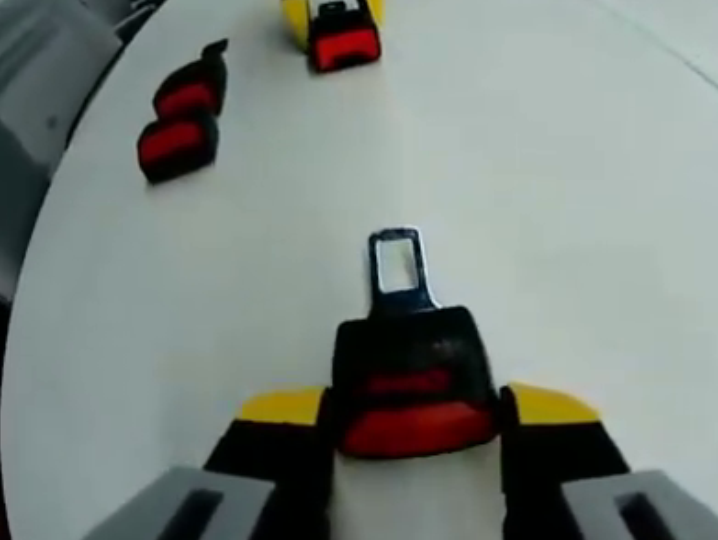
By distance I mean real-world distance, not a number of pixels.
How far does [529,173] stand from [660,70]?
0.185 m

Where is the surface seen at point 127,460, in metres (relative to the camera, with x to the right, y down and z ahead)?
(-0.104, 0.087, 0.135)

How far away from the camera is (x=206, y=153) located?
0.682 feet

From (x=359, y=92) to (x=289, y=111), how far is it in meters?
0.048

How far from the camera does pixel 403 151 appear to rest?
0.198 metres

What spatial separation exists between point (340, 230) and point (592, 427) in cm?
13.4

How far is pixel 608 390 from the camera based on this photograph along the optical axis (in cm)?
11.7

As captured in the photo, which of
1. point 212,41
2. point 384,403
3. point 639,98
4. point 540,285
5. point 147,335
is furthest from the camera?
point 212,41

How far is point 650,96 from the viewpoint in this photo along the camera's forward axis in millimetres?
192

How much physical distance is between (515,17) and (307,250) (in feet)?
0.934

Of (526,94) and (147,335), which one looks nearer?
(147,335)

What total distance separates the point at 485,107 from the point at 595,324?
0.144 meters

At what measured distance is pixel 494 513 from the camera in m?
0.106

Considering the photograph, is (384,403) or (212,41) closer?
(384,403)

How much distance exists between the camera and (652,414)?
0.352 feet

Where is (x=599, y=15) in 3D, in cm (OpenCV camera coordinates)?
(23.3, -24.5, 26.4)

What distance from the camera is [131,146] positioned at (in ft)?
0.855

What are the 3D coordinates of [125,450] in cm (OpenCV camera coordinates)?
(-10.6, 8.4, 13.8)

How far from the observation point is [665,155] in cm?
16.5

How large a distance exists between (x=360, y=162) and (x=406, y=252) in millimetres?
66

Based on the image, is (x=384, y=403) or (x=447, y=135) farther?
(x=447, y=135)

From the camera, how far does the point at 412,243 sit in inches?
6.30

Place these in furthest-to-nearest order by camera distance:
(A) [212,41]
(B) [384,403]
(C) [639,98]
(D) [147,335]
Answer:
(A) [212,41]
(C) [639,98]
(D) [147,335]
(B) [384,403]
